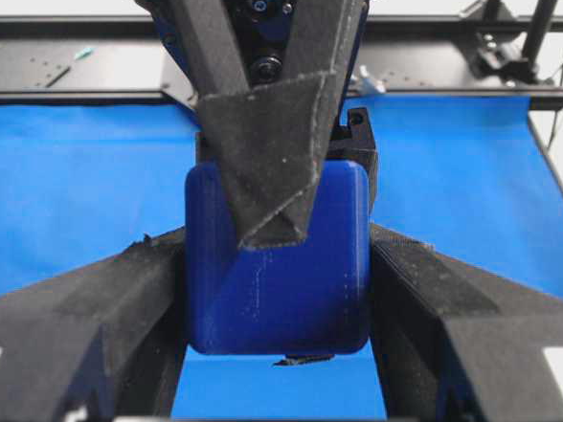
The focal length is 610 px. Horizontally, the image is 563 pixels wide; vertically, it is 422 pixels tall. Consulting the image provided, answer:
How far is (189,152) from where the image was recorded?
0.63 meters

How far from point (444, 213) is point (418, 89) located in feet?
0.60

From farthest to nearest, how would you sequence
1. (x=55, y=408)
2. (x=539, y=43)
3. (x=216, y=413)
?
(x=539, y=43)
(x=216, y=413)
(x=55, y=408)

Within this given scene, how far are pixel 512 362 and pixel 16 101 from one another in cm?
67.9

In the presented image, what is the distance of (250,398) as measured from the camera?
0.45 meters

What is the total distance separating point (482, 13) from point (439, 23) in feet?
0.18

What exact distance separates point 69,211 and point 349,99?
1.048 ft

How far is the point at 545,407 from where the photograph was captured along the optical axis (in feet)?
0.24

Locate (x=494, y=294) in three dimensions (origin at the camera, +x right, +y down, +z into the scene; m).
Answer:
(0.035, 0.014, 0.102)

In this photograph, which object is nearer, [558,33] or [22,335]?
[22,335]

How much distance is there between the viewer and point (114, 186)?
1.951 ft

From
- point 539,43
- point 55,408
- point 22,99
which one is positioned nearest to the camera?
point 55,408

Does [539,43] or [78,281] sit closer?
[78,281]

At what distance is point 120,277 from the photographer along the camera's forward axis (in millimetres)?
113

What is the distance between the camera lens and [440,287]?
106 mm

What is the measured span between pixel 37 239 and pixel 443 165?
402mm

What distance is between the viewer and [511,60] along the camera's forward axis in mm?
744

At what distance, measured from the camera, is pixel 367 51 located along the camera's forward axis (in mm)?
770

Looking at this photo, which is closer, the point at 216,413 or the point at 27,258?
the point at 216,413

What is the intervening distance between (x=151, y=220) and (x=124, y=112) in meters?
0.16

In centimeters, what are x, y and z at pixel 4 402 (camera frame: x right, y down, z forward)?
(-3.5, 2.4, 7.6)

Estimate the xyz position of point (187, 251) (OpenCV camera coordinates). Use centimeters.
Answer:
(-2.0, 0.8, 12.7)

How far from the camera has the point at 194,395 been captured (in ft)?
1.48
